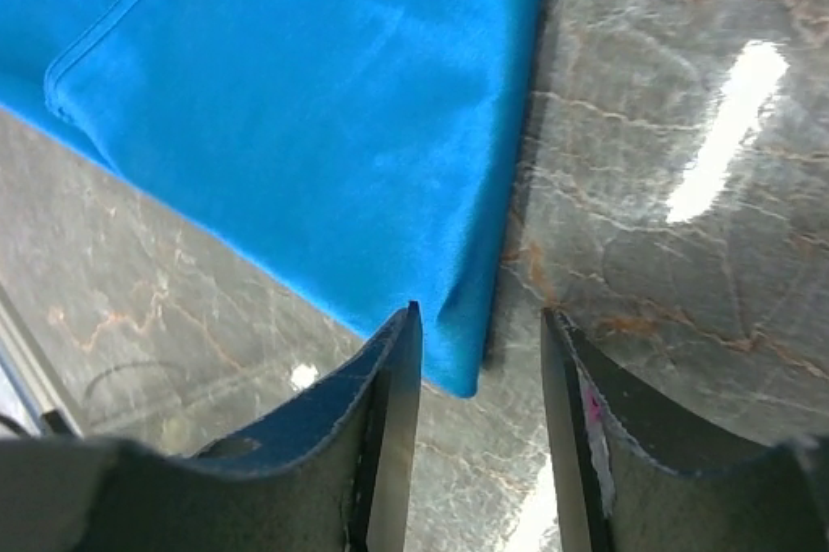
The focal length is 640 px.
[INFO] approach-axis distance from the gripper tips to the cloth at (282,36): 85 mm
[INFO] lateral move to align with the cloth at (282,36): 58 mm left
